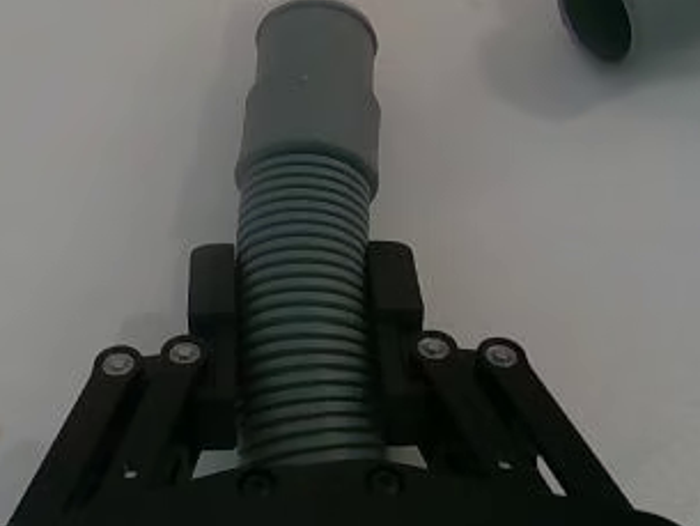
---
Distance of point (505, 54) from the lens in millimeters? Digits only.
180

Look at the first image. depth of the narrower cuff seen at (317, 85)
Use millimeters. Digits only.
156

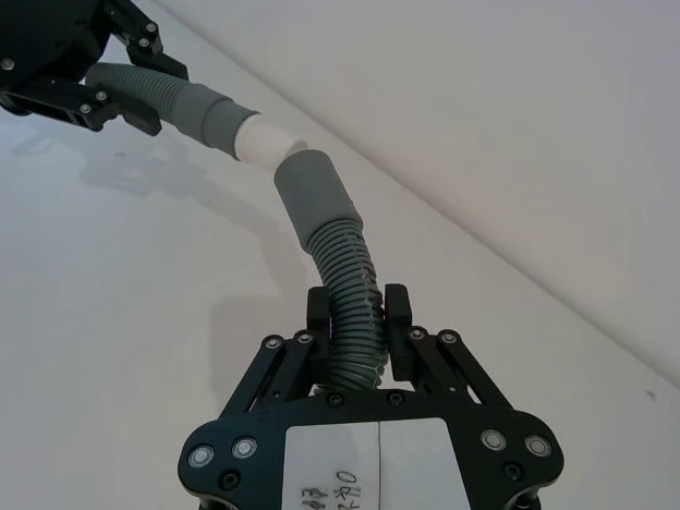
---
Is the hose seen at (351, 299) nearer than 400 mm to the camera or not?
Yes.

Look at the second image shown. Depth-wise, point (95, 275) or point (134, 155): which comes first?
point (95, 275)

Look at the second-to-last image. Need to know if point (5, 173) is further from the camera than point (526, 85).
No.

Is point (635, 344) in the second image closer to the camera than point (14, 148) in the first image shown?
No.

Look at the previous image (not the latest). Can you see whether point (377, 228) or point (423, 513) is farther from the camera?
point (377, 228)

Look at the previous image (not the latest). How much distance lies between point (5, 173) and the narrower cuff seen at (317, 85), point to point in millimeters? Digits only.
56

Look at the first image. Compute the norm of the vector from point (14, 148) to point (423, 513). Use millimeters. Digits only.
96

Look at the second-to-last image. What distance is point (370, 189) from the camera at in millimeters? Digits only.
158

